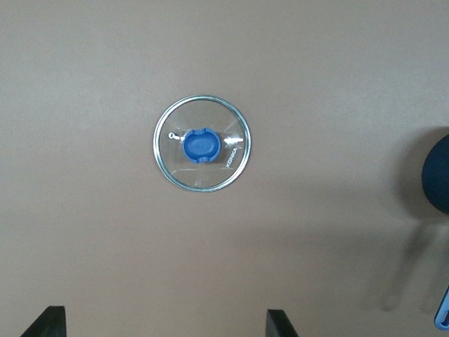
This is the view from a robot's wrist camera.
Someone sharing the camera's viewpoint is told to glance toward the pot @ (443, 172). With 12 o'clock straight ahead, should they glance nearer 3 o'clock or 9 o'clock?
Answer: 3 o'clock
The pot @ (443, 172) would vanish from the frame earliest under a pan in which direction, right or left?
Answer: left
